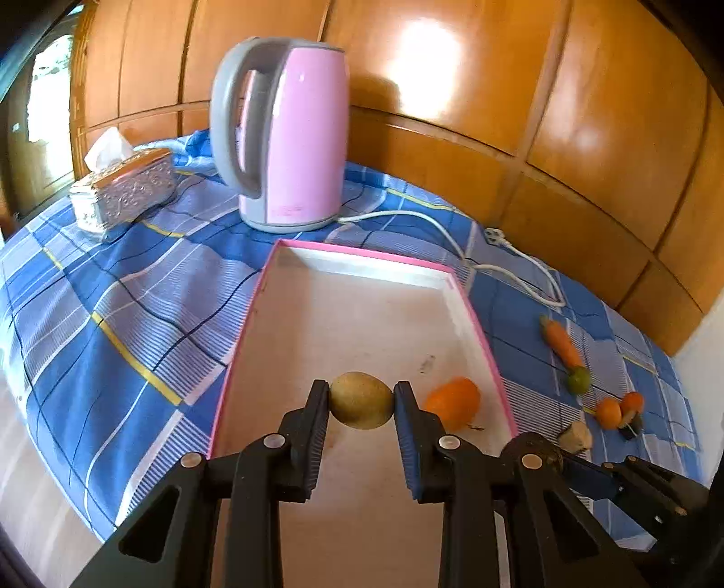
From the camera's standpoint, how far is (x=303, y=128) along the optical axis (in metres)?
0.246

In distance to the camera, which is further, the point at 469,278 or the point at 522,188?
the point at 522,188

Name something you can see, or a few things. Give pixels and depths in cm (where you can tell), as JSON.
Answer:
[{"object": "white cord", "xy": [508, 273]}, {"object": "pink kettle", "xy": [290, 136], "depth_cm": 24.6}, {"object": "orange", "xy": [454, 400], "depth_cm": 16.6}, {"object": "pink-rimmed white tray", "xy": [362, 317], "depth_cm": 24.7}, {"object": "yellow-green round fruit", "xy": [361, 400], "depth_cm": 10.8}, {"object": "tissue box", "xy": [122, 190]}]

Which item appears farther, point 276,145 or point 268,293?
point 276,145

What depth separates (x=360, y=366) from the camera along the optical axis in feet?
0.688

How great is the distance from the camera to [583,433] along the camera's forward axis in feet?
0.574

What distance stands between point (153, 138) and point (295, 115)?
645 millimetres

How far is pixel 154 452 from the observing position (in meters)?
0.123

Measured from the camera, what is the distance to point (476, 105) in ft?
1.079

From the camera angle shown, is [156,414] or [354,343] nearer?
[156,414]

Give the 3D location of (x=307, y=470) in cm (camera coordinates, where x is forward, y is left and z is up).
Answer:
(7.2, 1.5, -4.6)

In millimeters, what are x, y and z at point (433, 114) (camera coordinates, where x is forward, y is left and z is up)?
(363, -123, 336)

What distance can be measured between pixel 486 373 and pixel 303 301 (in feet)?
0.549

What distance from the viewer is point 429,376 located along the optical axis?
0.708 ft

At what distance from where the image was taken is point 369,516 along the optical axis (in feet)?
0.433

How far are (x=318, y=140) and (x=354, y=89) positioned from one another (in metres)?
0.226

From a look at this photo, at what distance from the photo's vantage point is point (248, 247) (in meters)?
0.296

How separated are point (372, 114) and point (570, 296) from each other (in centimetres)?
47.4
